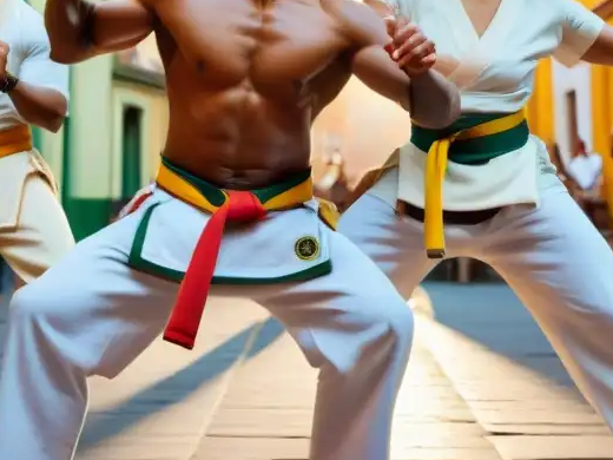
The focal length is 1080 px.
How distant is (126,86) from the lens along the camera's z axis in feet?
65.5

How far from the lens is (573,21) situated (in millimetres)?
3026

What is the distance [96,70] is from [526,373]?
46.1ft

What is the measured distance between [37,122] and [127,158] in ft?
59.2

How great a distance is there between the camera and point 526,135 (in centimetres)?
296

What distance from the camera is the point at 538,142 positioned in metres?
2.98

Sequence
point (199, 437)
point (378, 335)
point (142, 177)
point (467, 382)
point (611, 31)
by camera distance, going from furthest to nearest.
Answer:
point (142, 177), point (467, 382), point (199, 437), point (611, 31), point (378, 335)

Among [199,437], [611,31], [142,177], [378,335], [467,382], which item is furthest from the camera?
[142,177]

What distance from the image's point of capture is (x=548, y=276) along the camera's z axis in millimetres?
2788

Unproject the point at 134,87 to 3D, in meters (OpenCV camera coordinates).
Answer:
(-3.25, -2.70, 20.49)

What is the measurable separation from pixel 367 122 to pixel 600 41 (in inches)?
2039

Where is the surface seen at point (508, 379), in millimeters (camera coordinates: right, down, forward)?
(932, 684, 5033)

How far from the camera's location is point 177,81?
2.63 meters

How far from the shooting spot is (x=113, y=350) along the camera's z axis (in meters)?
2.51

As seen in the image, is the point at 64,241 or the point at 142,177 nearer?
the point at 64,241

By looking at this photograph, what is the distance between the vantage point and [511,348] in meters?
6.03

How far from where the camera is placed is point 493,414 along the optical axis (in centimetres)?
421

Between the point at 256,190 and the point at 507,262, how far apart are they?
749 millimetres

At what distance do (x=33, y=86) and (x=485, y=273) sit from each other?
332 inches

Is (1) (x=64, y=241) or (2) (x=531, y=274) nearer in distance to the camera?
(2) (x=531, y=274)

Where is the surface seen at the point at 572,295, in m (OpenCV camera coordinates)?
(0.67, 0.16, 2.73)

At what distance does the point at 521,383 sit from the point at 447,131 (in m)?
2.31

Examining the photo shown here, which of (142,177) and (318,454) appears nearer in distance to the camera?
(318,454)
